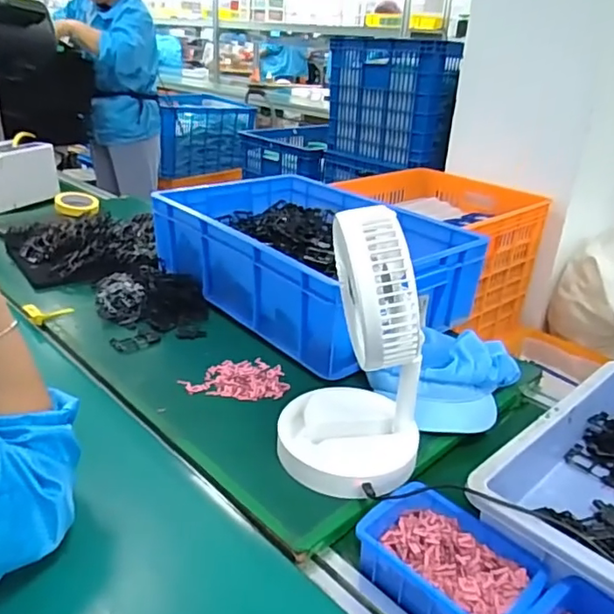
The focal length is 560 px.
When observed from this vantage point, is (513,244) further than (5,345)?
Yes

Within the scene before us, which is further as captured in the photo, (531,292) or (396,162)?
(396,162)

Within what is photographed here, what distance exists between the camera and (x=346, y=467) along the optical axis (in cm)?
59.6

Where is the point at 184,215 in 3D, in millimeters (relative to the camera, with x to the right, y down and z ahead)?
(-204, -153, 942)

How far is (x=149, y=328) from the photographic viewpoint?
34.50 inches

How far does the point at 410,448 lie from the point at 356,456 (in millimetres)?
62

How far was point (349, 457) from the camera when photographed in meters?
0.611

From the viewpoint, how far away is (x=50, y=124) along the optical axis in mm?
2130

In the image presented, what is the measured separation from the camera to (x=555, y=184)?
1.474m

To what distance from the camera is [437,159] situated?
1.713 metres

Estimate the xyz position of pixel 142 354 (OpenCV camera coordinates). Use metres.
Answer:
(-0.239, 0.069, 0.814)

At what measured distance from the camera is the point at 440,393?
699 millimetres

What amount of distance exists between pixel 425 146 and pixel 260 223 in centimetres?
84.3

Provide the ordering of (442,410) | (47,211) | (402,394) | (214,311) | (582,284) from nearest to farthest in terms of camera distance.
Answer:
(402,394)
(442,410)
(214,311)
(47,211)
(582,284)

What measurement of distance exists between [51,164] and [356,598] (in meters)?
1.331

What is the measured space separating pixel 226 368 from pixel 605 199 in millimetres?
1456

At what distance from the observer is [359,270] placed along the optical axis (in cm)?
48.6

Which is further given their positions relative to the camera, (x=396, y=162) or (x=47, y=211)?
(x=396, y=162)

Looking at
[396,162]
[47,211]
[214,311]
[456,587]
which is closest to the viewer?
[456,587]

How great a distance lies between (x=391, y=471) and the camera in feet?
1.945

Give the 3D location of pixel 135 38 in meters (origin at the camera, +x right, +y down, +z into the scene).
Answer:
(-0.595, -0.929, 1.947)

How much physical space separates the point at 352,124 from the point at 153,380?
1.359 metres

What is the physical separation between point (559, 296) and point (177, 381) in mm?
1242
